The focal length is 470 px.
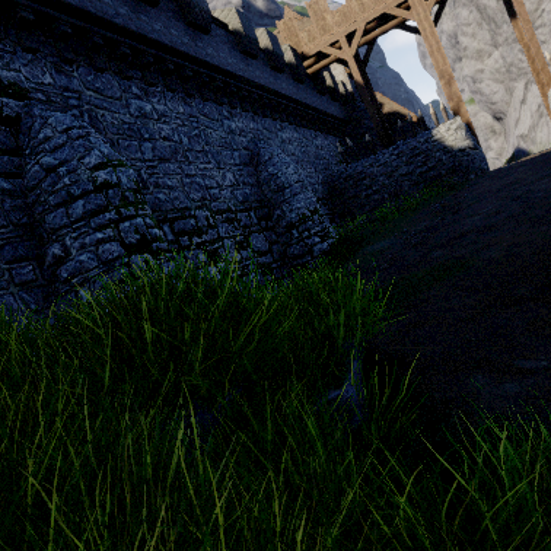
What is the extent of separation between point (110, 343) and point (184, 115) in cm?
1305

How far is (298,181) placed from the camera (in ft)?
59.6

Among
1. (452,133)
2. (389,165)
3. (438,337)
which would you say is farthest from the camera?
(389,165)

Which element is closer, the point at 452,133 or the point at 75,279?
the point at 75,279

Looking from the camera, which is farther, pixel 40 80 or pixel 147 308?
pixel 40 80

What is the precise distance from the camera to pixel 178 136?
46.1 feet

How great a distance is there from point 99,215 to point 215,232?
5502mm

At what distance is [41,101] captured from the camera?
389 inches

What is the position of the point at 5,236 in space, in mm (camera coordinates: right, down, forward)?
(-4707, -691, 8207)

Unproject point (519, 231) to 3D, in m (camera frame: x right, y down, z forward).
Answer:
(4.90, -0.91, 9.23)

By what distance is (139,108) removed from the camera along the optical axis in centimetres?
1278

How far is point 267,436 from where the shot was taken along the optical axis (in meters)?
3.07

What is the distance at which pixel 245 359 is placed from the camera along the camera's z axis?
3.26 meters

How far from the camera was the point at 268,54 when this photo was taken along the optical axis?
71.8ft

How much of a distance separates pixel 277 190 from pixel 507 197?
8246mm

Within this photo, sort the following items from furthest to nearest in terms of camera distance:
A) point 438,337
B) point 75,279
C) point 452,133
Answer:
point 452,133 > point 75,279 > point 438,337

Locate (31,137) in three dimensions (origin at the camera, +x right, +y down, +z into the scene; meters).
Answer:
(-4.75, -2.70, 9.09)

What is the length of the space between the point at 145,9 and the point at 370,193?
14444 mm

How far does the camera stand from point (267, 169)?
18104 mm

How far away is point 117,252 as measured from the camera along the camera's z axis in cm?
867

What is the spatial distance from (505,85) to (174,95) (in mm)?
53018

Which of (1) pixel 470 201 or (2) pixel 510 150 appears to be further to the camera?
(2) pixel 510 150

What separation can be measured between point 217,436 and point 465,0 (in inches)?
2649
